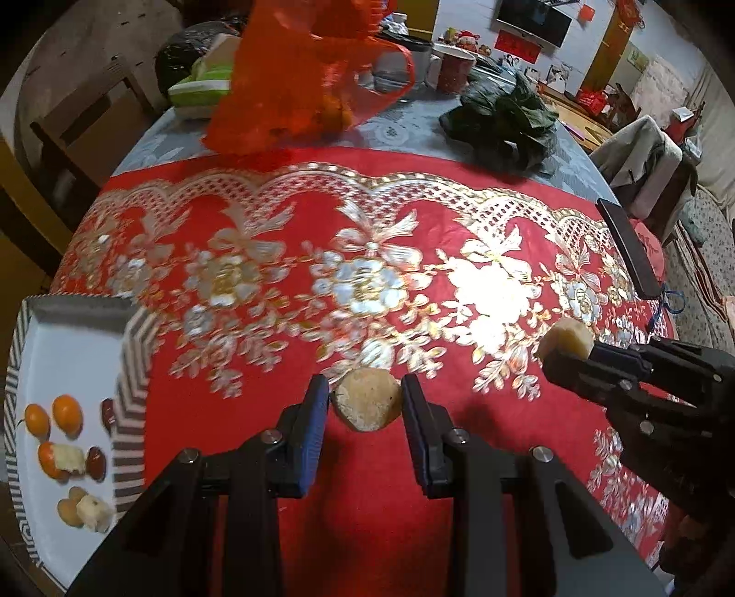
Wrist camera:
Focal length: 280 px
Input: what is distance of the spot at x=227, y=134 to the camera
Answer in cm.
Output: Depth: 23.0 centimetres.
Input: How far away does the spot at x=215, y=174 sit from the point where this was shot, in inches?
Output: Close to 9.5 inches.
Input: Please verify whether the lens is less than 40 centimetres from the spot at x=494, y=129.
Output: yes
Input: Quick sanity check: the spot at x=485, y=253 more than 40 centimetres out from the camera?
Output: no
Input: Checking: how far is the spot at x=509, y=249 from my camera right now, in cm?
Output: 22.9 centimetres, roughly.
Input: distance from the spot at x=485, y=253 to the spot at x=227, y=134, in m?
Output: It comes to 0.283 metres.
